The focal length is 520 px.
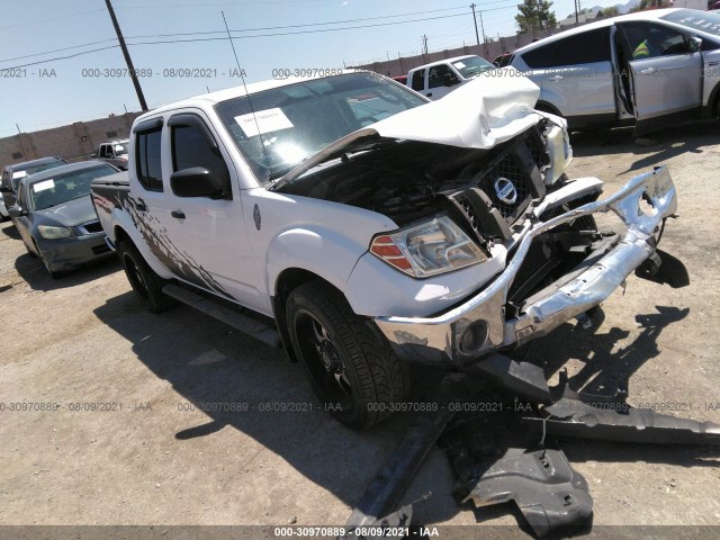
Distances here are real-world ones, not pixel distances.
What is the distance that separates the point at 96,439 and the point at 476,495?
2776 millimetres

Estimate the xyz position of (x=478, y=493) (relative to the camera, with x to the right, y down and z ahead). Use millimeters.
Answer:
(531, 998, 2311)

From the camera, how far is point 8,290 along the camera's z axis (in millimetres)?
8594

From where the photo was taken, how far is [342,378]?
10.2 ft

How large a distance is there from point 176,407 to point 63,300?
446cm

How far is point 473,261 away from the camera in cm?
238

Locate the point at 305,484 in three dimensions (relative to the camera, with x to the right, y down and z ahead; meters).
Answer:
(-0.29, 1.15, 2.76)

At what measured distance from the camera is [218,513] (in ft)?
8.87

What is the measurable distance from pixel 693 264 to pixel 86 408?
4917 mm

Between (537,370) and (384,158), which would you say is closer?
(537,370)

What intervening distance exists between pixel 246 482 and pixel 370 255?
1.50 metres

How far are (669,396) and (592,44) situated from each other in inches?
282

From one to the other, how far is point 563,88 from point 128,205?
275 inches

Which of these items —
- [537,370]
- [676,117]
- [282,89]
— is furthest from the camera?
[676,117]

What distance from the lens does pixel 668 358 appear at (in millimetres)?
3057

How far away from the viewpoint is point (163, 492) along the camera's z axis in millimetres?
2977

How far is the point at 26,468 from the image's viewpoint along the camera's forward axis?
353 cm

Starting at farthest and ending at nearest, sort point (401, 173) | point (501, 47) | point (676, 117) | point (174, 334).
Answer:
point (501, 47) → point (676, 117) → point (174, 334) → point (401, 173)

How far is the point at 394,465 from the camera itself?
253 centimetres

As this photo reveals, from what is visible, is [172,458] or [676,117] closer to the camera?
[172,458]

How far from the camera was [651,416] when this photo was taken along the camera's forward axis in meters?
2.41

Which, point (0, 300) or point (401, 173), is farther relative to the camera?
point (0, 300)

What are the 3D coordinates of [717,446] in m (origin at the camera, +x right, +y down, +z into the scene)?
(1.64, 0.81, 2.37)
